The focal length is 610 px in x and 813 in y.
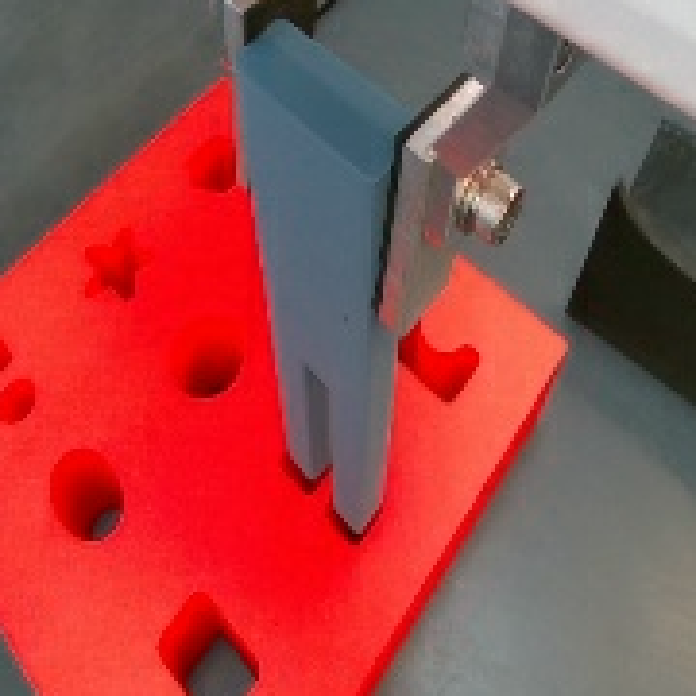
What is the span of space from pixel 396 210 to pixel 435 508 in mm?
147

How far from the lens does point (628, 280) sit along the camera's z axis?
1.024 ft

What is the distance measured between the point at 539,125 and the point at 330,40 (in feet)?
0.520

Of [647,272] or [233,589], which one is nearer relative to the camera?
[233,589]

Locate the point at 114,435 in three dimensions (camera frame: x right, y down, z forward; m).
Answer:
(-0.102, 0.028, 0.256)

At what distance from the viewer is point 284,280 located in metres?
0.158

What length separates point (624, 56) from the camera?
0.070m

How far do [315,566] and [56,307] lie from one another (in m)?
0.160

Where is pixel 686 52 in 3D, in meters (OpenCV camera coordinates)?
(0.035, -0.023, 0.066)

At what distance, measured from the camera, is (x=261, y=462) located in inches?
9.95

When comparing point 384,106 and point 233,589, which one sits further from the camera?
point 233,589

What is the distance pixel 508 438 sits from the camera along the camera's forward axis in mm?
260

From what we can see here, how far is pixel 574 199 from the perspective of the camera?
0.387 meters

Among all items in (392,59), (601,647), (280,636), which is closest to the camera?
(280,636)

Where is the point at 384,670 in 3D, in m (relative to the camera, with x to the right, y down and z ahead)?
(0.015, 0.101, 0.253)

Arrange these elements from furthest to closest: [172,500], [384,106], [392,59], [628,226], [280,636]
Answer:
[392,59] > [628,226] > [172,500] > [280,636] > [384,106]

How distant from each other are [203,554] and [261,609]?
29mm

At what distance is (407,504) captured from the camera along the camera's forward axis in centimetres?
24.7

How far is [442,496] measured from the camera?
0.248 metres

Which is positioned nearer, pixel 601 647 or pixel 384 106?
pixel 384 106

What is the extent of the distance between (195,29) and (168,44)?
23 millimetres

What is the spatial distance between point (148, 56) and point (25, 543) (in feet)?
0.830

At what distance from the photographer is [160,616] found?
0.224 m
